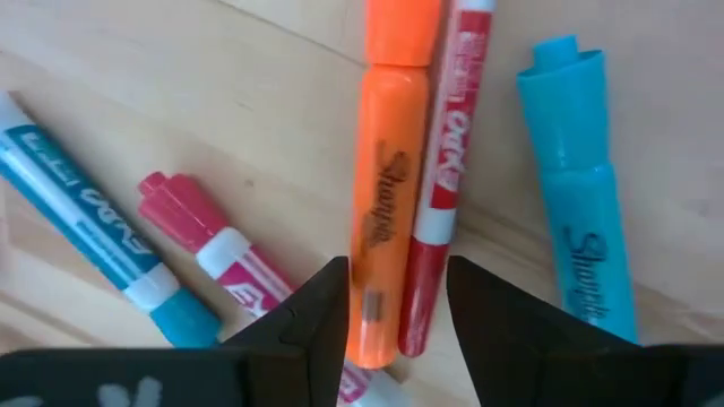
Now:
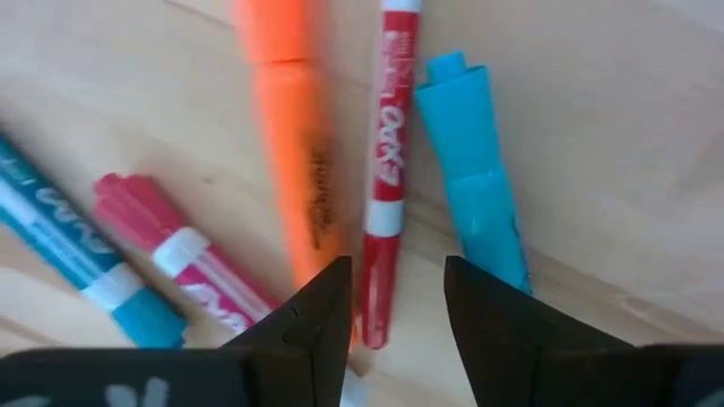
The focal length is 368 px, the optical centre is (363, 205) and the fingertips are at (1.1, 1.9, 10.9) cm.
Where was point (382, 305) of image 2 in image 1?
[424, 313]
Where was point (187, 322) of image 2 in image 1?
[223, 323]
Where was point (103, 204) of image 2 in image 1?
[147, 203]
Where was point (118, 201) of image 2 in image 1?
[162, 201]
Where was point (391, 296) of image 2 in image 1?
[434, 304]
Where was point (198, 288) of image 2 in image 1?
[240, 289]
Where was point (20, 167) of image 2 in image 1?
[66, 168]
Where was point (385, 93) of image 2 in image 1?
[454, 97]
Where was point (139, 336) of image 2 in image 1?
[176, 336]
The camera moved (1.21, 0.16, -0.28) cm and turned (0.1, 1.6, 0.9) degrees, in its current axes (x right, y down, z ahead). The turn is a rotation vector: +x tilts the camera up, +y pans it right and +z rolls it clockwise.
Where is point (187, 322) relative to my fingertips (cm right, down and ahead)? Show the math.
Match in image 1: (223, 323)
Lens distortion: small
Corrected for the turn = (223, 323) rotated by (-0.1, -1.6, -0.9) degrees = (213, 327)
Disparity in x = 213 - 187 = 26 px
Pixels from centre = 213 - 363 = -150 px
Depth = (focal length * move right - pixels from centre * move ahead) / disparity = (368 * 1.21 - (-150) * (-0.28)) / 26 = (445.28 - 42) / 26 = 403.28 / 26 = 15.5 cm
Right of the camera = (x - centre x) * depth / focal length = (187 - 363) * 15.5 / 368 = -7.4 cm
Down from the camera = (y - centre y) * depth / focal length = (322 - 205) * 15.5 / 368 = 4.9 cm
Offset = (right, down, depth) - fingertips = (-7.4, 4.9, 15.5) - (1.1, 1.9, 10.9) = (-8.5, 3.0, 4.6) cm
Would the fingertips close on that exact spot? no
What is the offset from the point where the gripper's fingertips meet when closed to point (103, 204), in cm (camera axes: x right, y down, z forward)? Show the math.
Match in image 1: (147, 203)
Lens distortion: small
Corrected for the turn = (147, 203) rotated by (-0.1, -1.6, -0.9) degrees = (133, 207)
Disparity in x = 133 - 103 = 30 px
Pixels from centre = 133 - 363 = -230 px
Depth = (focal length * move right - pixels from centre * move ahead) / disparity = (368 * 1.21 - (-230) * (-0.28)) / 30 = (445.28 - 64.4) / 30 = 380.88 / 30 = 12.7 cm
Right of the camera = (x - centre x) * depth / focal length = (103 - 363) * 12.7 / 368 = -9.0 cm
Down from the camera = (y - centre y) * depth / focal length = (204 - 205) * 12.7 / 368 = 0.0 cm
Offset = (right, down, depth) - fingertips = (-9.0, 0.0, 12.7) - (1.1, 1.9, 10.9) = (-10.1, -1.9, 1.8) cm
Would the fingertips close on that exact spot? no
